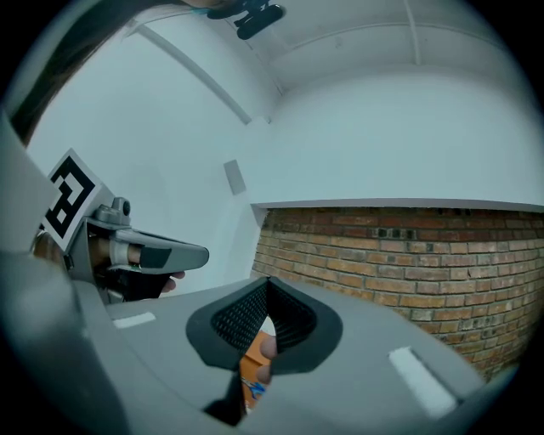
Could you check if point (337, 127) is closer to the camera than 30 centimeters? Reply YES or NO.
NO

